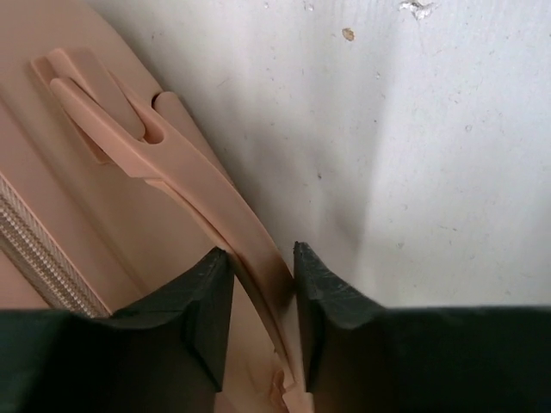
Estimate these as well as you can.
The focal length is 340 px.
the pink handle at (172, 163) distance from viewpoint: 0.131 meters
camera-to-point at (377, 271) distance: 0.194 meters
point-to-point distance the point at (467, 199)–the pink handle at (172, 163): 0.126 meters
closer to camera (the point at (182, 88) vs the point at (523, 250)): the point at (523, 250)
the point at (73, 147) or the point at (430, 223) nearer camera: the point at (73, 147)
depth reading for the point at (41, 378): 0.036 meters
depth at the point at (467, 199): 0.147 meters
